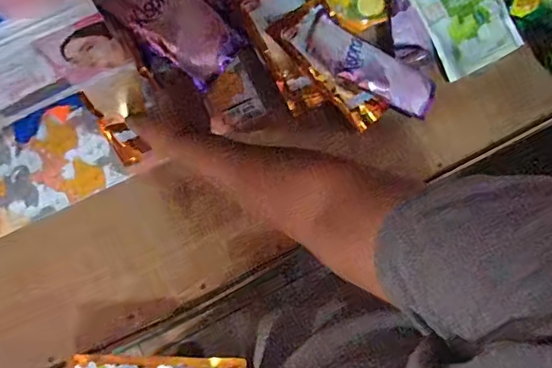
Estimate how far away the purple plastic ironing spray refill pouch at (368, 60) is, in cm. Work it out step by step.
Edge pixels: (296, 22), (428, 110)
Physical span: about 22.6 cm
Apparent span = sqrt((428 - 296)^2 + (110 - 22)^2) = 159 px
Focal length: about 450 px
Depth = focal length * physical span / apparent span = 450 * 22.6 / 159 = 64.0 cm
